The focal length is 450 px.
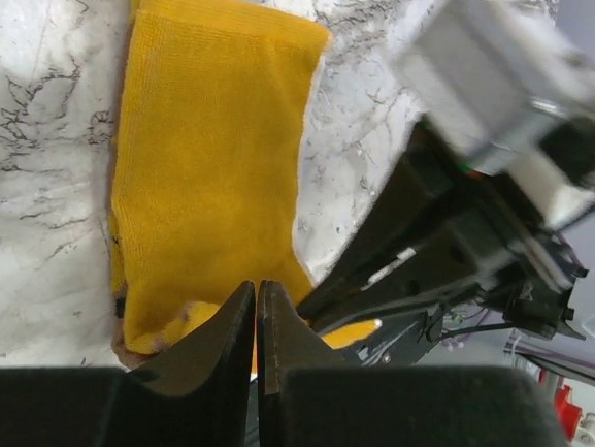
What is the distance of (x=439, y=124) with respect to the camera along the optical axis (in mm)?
120

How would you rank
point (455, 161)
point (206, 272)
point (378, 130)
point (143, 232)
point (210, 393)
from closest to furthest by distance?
point (210, 393)
point (455, 161)
point (143, 232)
point (206, 272)
point (378, 130)

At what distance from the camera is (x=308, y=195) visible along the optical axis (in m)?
0.34

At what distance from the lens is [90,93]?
203mm

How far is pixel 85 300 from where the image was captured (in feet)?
0.73

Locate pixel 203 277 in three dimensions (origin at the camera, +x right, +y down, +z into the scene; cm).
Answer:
(-5.5, 3.1, 25.8)

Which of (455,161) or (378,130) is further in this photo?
(378,130)

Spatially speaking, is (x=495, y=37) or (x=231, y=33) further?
(x=231, y=33)

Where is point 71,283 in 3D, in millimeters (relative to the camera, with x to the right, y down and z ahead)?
(-111, 30, 215)

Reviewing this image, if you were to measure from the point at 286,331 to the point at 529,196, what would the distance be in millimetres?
106

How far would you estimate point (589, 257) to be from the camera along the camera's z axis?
2.510ft

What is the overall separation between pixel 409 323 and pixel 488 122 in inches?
17.03

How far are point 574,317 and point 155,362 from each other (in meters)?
0.50

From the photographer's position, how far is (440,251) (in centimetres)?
16.9

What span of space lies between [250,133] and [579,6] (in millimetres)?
659

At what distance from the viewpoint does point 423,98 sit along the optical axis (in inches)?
4.76

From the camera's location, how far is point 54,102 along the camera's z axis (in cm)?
19.2

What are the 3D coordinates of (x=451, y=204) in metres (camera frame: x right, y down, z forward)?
(0.058, -0.007, 0.172)

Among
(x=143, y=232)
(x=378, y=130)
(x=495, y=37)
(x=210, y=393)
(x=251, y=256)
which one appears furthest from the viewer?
(x=378, y=130)

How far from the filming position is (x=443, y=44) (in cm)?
11.5

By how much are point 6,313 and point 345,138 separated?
25.7 centimetres

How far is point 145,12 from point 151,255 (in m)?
0.12

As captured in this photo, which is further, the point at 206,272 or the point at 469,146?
the point at 206,272
